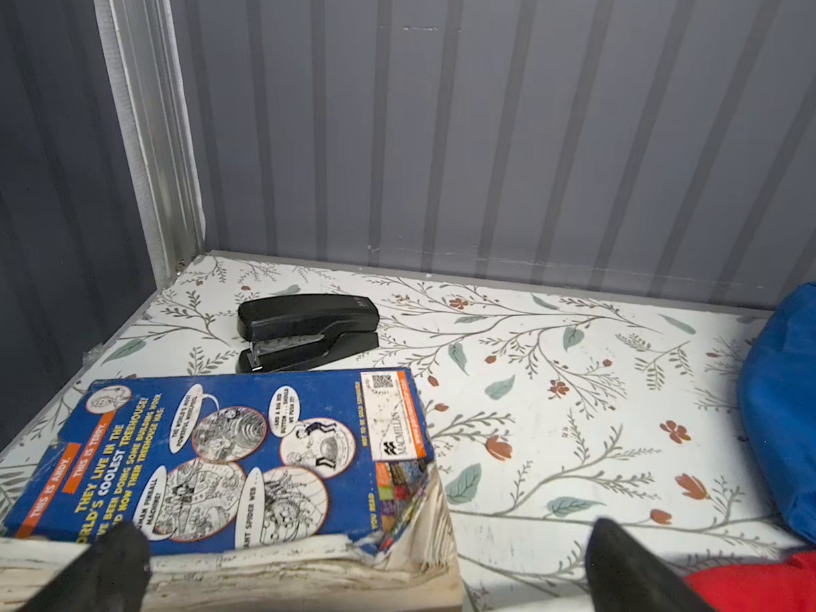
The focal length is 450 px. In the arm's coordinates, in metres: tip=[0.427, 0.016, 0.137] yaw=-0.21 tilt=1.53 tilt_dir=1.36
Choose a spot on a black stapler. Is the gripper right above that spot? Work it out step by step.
Black stapler: at (309, 330)
Going straight down, the gripper lands: below the image
Offset right in the image ≈ -0.034 m
Offset up in the image ≈ 0.197 m
Image right, in the arm's axes = (cos(yaw), sin(yaw)) = (cos(-0.21), sin(-0.21)) = (0.978, -0.208)
Image up, in the arm's axes = (-sin(yaw), cos(yaw)) = (0.208, 0.978)
Move = offset right × image right + offset up × image up = -0.034 × (0.978, -0.208) + 0.197 × (0.208, 0.978) = (0.008, 0.200) m
New position = tip + move = (0.427, 0.016) + (0.008, 0.200) = (0.435, 0.216) m
Distance to move = √(0.008² + 0.200²) = 0.200 m
Lined up (within 0.02 m)? 0.200 ≥ 0.02, so no
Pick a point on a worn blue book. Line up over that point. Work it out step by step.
Worn blue book: at (248, 461)
Going straight down, the gripper lands: below the image
Offset right in the image ≈ -0.055 m
Offset up in the image ≈ 0.098 m
Image right, in the arm's axes = (cos(yaw), sin(yaw)) = (cos(-0.21), sin(-0.21)) = (0.978, -0.208)
Image up, in the arm's axes = (-sin(yaw), cos(yaw)) = (0.208, 0.978)
Move = offset right × image right + offset up × image up = -0.055 × (0.978, -0.208) + 0.098 × (0.208, 0.978) = (-0.033, 0.107) m
New position = tip + move = (0.427, 0.016) + (-0.033, 0.107) = (0.394, 0.123) m
Distance to move = √((-0.033)² + 0.107²) = 0.112 m
Already lined up (within 0.02 m)? 0.112 ≥ 0.02, so no
